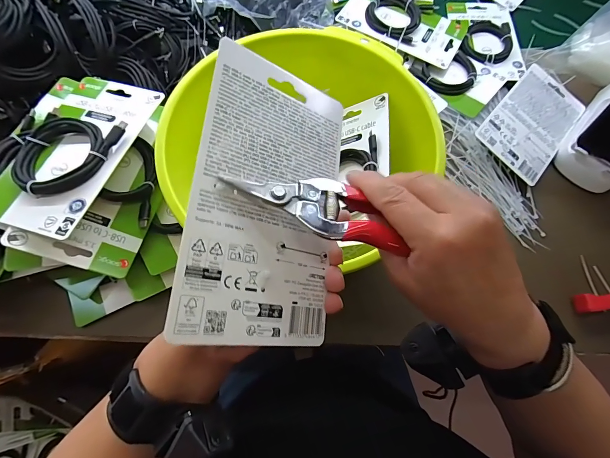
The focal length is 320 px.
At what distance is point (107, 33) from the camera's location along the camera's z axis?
0.381m

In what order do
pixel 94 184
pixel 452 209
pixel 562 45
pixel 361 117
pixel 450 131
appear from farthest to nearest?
1. pixel 562 45
2. pixel 450 131
3. pixel 361 117
4. pixel 94 184
5. pixel 452 209

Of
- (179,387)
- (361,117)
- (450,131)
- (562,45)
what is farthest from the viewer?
(562,45)

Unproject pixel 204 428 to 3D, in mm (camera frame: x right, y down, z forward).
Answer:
(-61, 122, 199)

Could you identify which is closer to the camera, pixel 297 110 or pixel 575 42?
pixel 297 110

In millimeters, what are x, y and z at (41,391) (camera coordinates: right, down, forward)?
(-492, 304, 618)

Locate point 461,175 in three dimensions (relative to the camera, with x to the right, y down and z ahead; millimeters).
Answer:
(206, -70, 420)

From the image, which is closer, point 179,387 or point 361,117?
point 179,387

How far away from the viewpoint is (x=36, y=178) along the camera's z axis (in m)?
0.306

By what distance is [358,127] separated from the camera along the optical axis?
37.8cm

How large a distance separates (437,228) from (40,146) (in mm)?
368

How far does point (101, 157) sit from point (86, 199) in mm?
43

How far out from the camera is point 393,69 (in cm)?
34.5

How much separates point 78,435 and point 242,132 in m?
0.236

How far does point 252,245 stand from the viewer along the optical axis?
19.1 cm

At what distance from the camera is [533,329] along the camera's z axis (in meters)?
0.194

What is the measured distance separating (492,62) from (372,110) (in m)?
0.239

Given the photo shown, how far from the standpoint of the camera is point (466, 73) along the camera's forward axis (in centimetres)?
45.4

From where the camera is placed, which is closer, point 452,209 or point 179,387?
point 452,209

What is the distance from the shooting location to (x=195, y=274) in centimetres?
17.0

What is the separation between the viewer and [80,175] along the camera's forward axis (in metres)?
0.307

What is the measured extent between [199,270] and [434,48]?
479 millimetres

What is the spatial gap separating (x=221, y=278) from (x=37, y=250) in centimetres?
22.0
